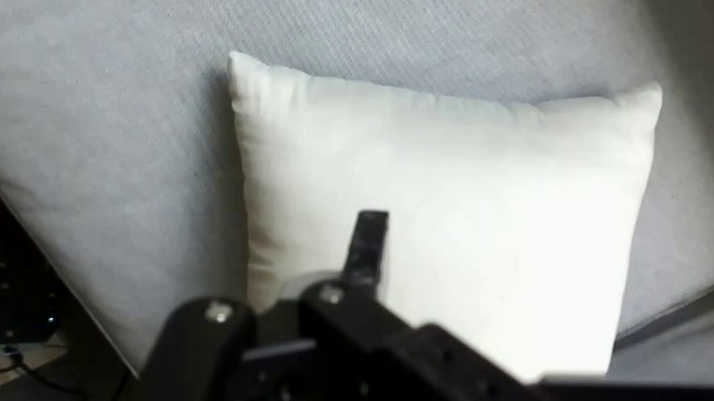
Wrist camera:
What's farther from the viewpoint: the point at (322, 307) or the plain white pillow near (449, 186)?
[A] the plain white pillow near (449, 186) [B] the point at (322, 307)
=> [A]
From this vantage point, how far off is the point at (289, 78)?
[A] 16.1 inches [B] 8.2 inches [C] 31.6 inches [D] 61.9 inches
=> [A]
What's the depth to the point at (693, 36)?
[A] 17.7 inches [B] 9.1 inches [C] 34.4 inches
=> [A]
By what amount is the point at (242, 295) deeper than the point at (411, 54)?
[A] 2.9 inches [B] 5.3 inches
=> [A]
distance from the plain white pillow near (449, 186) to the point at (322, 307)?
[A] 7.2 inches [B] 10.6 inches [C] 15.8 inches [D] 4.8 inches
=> [B]
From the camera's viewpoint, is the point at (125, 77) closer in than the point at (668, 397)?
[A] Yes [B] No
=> [B]
